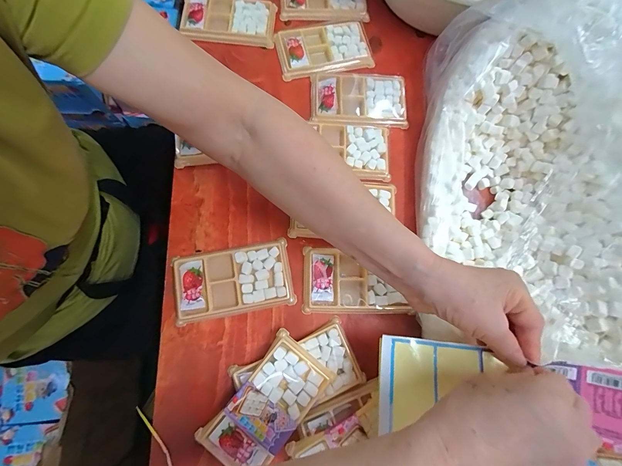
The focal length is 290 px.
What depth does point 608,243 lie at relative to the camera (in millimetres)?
300

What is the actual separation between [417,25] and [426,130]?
178 millimetres

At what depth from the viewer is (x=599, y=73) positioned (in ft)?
0.98

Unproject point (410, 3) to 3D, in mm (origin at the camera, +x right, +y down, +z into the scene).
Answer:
(141, -323, 410)

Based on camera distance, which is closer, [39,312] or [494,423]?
[494,423]

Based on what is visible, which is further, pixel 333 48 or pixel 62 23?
pixel 333 48

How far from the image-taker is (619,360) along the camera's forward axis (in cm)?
25.1

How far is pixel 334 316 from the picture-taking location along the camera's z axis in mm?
347

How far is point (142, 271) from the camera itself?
494 mm

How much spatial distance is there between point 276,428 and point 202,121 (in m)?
0.30

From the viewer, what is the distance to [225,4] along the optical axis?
1.443ft

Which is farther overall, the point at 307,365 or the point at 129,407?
the point at 129,407

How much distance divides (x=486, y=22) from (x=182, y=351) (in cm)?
51.8

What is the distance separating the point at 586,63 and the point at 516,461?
0.37m

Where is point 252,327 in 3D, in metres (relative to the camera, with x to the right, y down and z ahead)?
(-0.069, 0.112, 0.345)

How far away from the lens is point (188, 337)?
335 millimetres

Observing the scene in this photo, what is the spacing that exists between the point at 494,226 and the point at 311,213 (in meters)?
0.25

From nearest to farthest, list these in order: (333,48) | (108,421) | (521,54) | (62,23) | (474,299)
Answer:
(62,23), (474,299), (521,54), (333,48), (108,421)

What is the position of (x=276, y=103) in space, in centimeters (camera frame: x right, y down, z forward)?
(-3.2, -11.9, 26.9)

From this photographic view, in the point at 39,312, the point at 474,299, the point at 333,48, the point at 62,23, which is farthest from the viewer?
the point at 333,48

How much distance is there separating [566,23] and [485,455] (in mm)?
404

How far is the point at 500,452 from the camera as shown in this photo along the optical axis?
0.18 meters

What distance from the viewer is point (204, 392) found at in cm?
32.8
